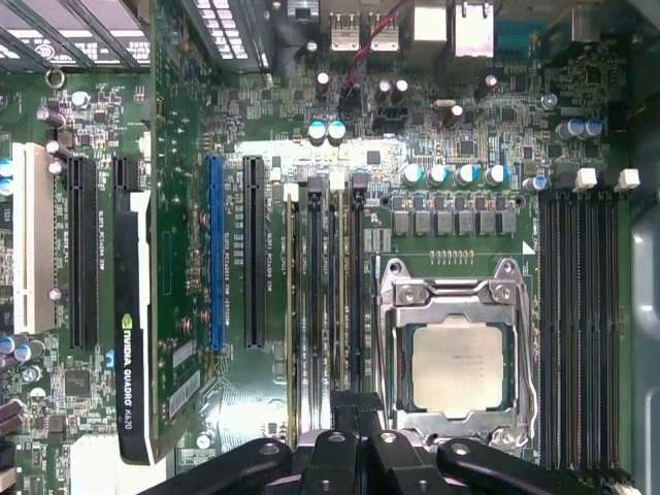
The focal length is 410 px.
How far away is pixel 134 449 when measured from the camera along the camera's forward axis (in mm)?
130

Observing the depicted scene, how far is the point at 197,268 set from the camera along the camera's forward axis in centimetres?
16.6

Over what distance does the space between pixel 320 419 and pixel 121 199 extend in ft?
0.434

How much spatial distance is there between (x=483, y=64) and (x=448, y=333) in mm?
123

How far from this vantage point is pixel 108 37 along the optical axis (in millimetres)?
168

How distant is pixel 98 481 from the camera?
0.186m

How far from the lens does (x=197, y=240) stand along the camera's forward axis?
6.54 inches

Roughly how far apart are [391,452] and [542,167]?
0.164 m

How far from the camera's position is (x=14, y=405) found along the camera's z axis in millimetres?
193

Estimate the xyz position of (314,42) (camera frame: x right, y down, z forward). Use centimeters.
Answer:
(-0.7, -9.9, 19.1)

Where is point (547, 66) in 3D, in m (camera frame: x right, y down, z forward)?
(0.108, -0.093, 0.200)

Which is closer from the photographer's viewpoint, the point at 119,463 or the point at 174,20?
the point at 174,20

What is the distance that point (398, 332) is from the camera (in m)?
0.196

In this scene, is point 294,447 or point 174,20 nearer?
point 174,20

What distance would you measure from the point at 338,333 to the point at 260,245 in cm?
5.6

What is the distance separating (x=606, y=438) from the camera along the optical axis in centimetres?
19.8

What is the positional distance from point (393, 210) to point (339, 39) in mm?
82

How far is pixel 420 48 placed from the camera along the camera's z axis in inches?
7.06

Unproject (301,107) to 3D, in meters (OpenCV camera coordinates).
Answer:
(-0.013, -0.071, 0.199)

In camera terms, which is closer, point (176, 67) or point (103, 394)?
point (176, 67)

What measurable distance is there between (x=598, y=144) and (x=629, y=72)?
0.039 m
